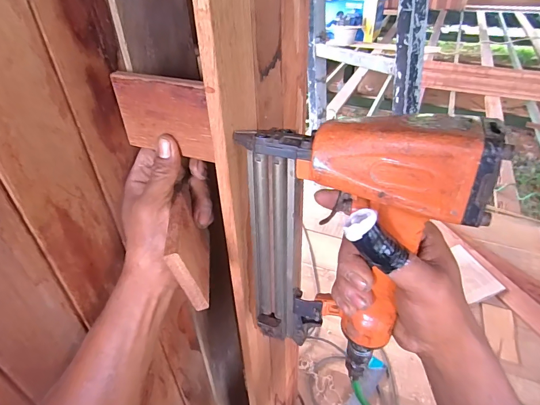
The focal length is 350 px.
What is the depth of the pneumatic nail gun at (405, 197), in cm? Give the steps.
Edge pixels: (234, 140), (504, 140)
True size ≈ 21.1 cm
Apparent size = 504 - 234 = 270 px
Distance = focal length × true size / apparent size = 350 × 21.1 / 270 = 27.4 cm
